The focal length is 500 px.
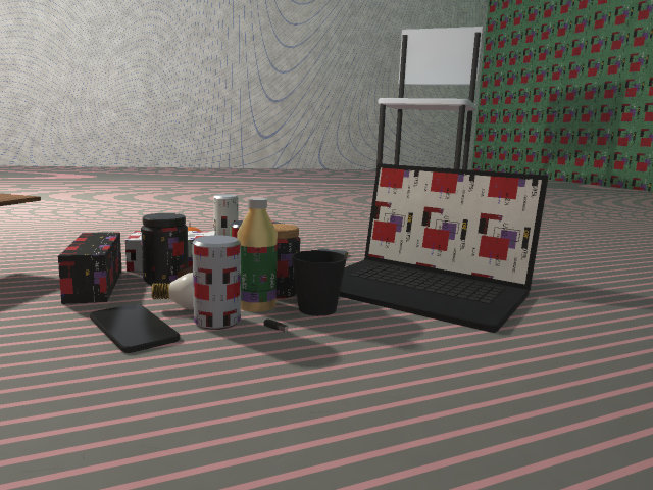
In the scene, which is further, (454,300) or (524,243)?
(524,243)

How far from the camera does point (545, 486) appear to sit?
40.1 centimetres

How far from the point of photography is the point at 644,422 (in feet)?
1.645

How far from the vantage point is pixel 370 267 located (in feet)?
3.293

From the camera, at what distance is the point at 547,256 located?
1.226 metres

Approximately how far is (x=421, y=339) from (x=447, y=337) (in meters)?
0.039

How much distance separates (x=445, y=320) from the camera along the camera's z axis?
29.76 inches

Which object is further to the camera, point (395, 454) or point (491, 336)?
point (491, 336)

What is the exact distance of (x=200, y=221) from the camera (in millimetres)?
1529

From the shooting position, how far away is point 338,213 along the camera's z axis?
177.7 centimetres

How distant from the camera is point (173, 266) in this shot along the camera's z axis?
87.1 cm

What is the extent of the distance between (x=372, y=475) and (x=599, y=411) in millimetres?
269

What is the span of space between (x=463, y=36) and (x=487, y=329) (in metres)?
2.286

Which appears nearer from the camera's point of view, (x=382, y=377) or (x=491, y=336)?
(x=382, y=377)

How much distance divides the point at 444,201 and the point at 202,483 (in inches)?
28.78

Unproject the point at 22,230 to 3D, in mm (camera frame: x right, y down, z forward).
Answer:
(-788, -38, 1295)

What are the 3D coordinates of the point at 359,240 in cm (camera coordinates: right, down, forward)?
(8.9, -1.2, 133.3)
